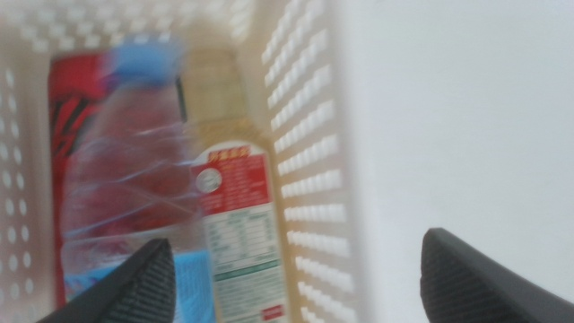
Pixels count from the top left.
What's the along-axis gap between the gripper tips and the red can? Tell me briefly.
Around 12.3 centimetres to go.

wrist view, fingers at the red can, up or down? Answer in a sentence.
Move the hand up.

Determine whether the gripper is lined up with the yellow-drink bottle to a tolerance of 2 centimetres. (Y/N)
N

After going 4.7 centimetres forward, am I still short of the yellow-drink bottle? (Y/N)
Y

